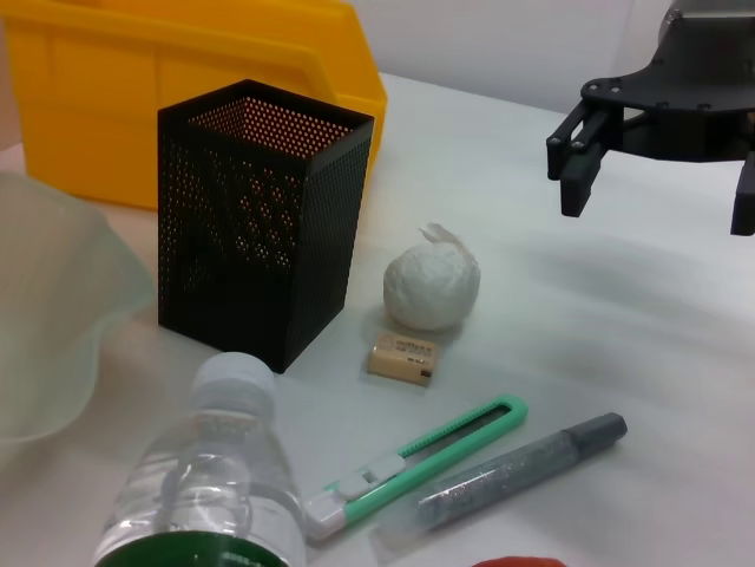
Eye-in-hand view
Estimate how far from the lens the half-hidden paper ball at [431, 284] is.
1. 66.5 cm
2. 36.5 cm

2

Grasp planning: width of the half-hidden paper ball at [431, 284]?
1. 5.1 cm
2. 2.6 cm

1

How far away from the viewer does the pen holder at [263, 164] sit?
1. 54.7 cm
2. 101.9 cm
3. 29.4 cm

3

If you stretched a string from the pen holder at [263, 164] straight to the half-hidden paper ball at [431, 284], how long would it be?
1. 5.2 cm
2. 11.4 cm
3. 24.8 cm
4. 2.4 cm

2

